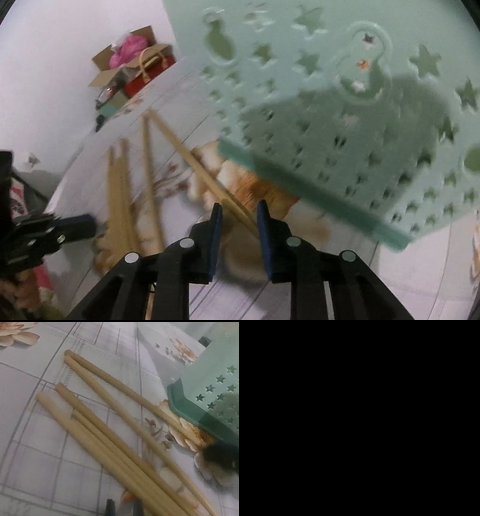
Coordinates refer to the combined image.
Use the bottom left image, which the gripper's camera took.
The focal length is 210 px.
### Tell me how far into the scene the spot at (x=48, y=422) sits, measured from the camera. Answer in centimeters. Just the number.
14.2

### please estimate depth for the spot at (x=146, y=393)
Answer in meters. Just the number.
0.231

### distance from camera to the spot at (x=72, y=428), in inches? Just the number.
5.9

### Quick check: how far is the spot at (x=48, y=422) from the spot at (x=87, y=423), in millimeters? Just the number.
31

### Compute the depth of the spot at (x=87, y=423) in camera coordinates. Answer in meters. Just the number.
0.159

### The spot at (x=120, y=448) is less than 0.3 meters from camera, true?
Yes.

